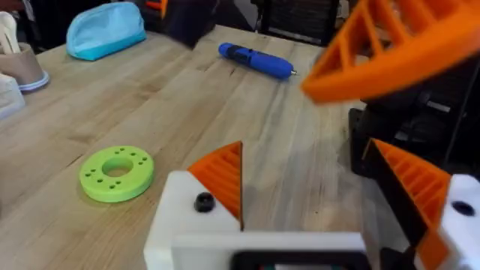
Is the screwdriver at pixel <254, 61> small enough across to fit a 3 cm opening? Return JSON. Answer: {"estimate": false}
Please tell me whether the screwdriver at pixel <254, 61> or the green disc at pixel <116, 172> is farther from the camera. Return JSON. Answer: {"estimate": "screwdriver"}
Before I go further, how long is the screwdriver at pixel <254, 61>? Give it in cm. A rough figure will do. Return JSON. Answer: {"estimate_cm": 21}
